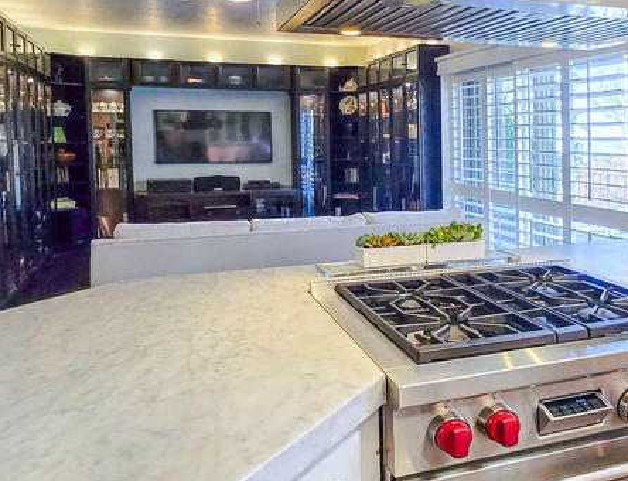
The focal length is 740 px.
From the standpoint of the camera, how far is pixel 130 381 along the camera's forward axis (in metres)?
1.36

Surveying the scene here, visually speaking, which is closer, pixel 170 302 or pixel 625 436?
pixel 625 436

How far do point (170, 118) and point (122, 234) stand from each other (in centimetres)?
505

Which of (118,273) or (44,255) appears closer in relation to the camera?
(118,273)

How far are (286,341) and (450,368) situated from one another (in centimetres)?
38

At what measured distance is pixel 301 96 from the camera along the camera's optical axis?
8.86 metres

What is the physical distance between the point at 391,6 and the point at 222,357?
2.81ft

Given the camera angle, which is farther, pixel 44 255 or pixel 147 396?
pixel 44 255

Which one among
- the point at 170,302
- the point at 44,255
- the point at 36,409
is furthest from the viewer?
the point at 44,255

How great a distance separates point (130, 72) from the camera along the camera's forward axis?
8.45m

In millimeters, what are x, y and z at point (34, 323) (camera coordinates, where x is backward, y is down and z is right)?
(-1860, 190, -623)

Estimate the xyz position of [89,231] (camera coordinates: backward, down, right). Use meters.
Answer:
(-8.55, -0.10, -2.32)

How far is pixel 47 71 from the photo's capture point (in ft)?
26.2

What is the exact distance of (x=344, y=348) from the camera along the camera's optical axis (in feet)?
4.81

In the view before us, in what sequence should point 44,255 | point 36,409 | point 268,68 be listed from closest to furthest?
point 36,409 < point 44,255 < point 268,68

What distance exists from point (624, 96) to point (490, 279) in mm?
2361

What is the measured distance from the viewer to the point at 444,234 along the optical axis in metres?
2.28

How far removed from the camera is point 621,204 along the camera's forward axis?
389 cm

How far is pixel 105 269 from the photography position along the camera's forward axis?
3719 mm

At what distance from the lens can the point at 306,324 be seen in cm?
169

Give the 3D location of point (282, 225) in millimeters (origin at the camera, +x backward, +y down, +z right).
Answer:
(-3978, -78, -146)

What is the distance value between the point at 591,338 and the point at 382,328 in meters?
0.43

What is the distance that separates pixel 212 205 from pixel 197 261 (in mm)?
4966
